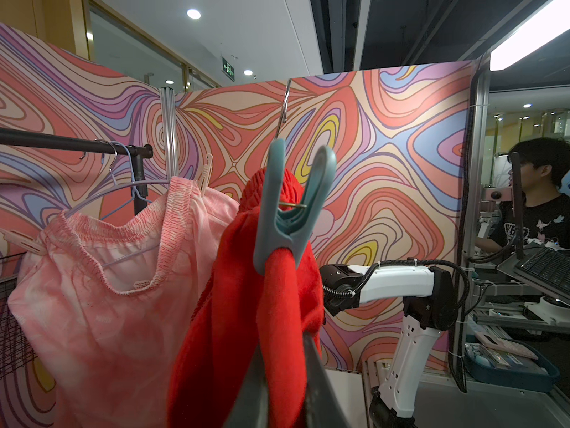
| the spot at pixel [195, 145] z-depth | 89.5 centimeters |
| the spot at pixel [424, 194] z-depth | 75.5 centimeters |
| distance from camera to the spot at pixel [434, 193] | 75.0 centimeters |
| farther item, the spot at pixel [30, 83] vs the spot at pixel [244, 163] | the spot at pixel [244, 163] |
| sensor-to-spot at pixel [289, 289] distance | 8.1 centimeters |
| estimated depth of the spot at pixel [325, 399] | 6.5 centimeters |
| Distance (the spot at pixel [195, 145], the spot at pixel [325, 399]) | 94.7 centimeters |
